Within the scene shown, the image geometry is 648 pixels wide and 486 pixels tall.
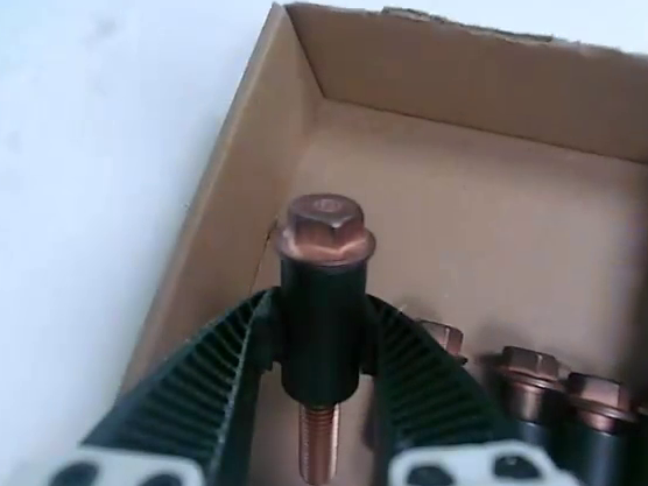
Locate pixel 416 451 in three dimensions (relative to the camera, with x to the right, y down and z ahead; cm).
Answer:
(1.4, 3.1, 7.9)

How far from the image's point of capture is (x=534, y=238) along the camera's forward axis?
18.0 cm

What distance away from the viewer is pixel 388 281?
0.600 feet

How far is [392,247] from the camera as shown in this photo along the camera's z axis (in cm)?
18.6

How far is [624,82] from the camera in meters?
0.150

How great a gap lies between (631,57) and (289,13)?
103 mm

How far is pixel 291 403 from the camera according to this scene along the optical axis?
17.7 cm

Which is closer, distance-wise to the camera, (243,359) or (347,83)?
(243,359)

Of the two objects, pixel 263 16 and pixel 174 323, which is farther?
pixel 263 16

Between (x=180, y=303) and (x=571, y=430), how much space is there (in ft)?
0.381

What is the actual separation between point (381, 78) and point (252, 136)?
53mm

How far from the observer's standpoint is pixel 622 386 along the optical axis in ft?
0.483

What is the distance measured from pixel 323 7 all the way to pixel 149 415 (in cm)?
13.0

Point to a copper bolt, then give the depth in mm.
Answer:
(324, 231), 116 mm

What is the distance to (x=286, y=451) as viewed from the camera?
6.82 inches

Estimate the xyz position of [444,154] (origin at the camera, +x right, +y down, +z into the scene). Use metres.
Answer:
(0.045, -0.033, 0.194)

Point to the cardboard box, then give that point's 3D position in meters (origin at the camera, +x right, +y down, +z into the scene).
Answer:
[217,233], at (-0.033, -0.003, 0.163)

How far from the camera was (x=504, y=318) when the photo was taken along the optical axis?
173 mm

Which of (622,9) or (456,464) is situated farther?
(622,9)
